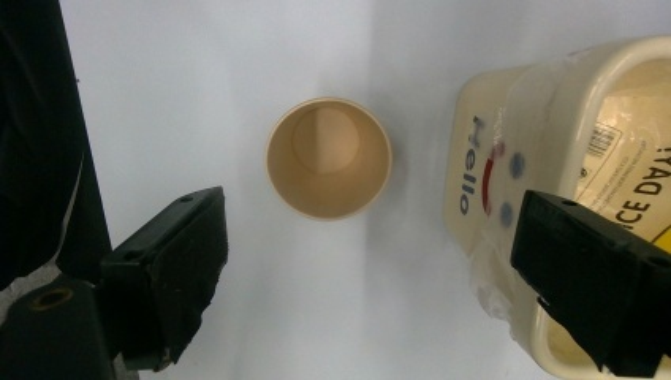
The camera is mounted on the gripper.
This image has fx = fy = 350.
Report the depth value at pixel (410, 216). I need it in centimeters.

30.0 cm

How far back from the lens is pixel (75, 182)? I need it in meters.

0.298 m

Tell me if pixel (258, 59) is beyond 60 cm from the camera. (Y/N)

N

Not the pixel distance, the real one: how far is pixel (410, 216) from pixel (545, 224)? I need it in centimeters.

22.5 cm

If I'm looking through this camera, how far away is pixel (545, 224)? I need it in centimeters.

7.6 cm

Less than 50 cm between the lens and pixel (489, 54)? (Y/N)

Y

